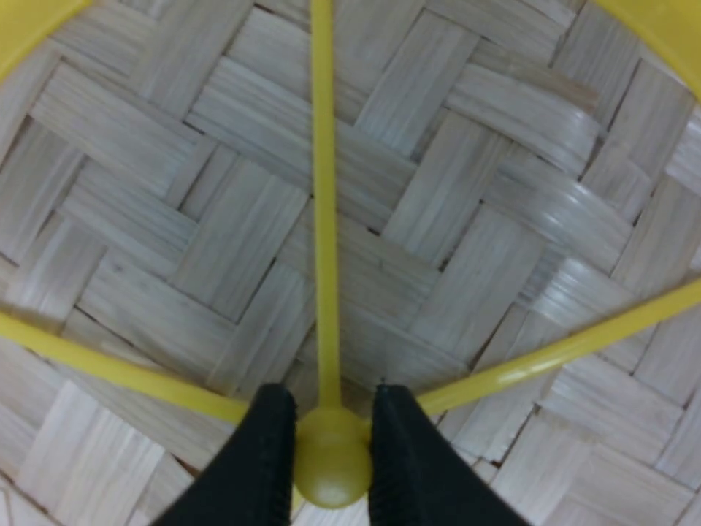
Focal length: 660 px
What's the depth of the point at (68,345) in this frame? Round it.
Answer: 13 centimetres.
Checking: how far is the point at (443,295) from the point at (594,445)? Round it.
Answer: 4 centimetres.
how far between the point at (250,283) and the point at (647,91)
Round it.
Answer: 8 centimetres.
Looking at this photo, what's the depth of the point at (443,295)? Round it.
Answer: 12 centimetres.
